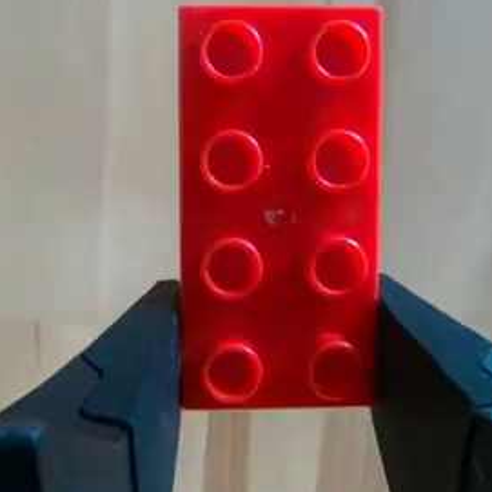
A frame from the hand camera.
true width of the red studded block	1 inch.
